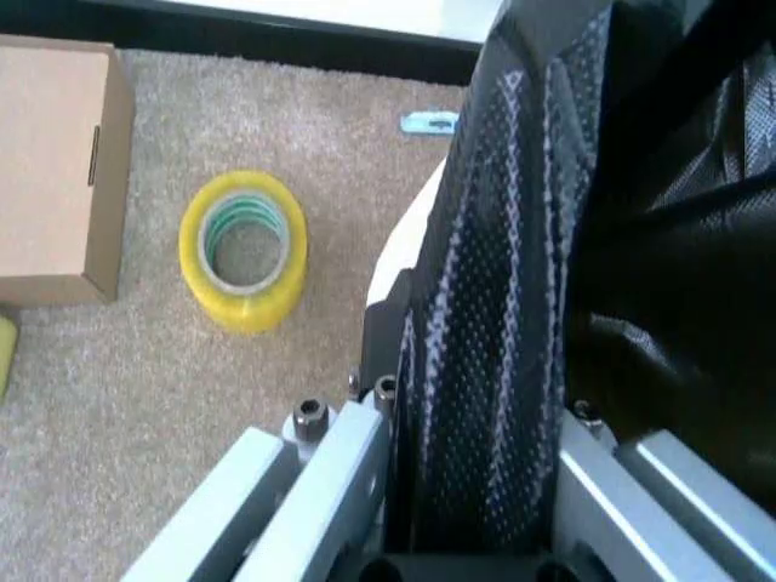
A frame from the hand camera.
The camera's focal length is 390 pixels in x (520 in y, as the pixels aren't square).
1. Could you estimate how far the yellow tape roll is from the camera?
0.401 m, roughly.
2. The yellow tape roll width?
I'd say 0.118 m.
